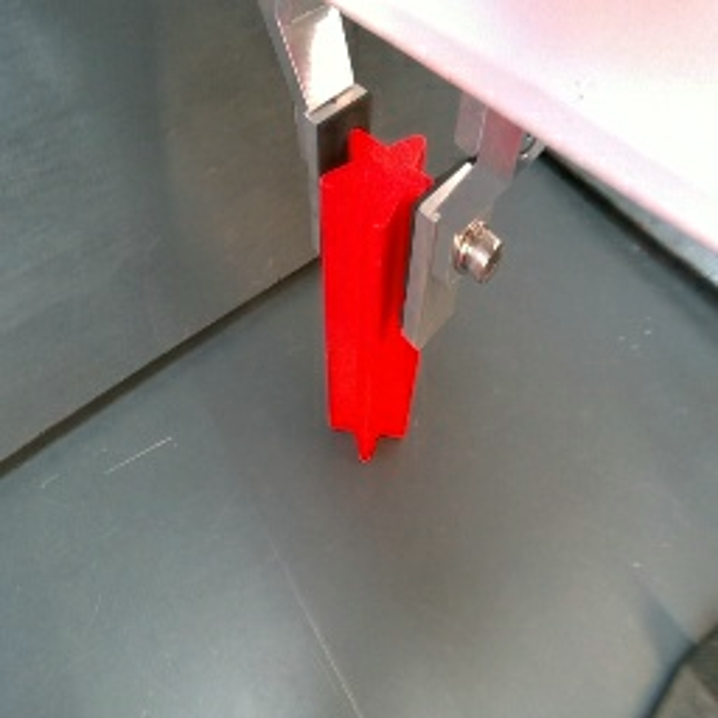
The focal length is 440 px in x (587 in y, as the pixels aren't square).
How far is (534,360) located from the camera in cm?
22.5

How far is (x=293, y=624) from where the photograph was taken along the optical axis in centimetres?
16.6

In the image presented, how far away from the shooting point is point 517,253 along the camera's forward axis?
0.259 m

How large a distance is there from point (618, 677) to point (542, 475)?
0.062m

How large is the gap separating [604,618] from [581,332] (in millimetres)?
111

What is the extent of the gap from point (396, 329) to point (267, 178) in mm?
112

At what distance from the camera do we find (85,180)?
0.187 m

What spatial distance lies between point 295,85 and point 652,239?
23.6 cm

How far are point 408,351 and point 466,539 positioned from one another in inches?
2.65

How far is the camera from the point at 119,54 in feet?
0.619

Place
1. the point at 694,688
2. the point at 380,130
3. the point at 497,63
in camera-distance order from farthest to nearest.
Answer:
the point at 380,130 > the point at 694,688 > the point at 497,63

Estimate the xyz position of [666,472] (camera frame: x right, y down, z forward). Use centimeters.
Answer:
(14.4, 3.8, 19.9)

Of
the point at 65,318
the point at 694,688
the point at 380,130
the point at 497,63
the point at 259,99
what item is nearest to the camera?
the point at 497,63

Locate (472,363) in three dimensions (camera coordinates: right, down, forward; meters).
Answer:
(0.062, 0.000, 0.223)

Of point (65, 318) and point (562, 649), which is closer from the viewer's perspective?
point (562, 649)

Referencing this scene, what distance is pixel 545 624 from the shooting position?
16.9 cm

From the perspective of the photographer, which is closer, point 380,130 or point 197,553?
point 197,553

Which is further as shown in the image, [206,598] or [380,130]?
[380,130]

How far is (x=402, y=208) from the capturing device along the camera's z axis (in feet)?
0.412

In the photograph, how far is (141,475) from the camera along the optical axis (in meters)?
0.191

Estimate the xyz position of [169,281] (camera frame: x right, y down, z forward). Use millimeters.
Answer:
(-85, -29, 207)

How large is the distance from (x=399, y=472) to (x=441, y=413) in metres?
0.031

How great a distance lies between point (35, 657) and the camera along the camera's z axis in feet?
0.520
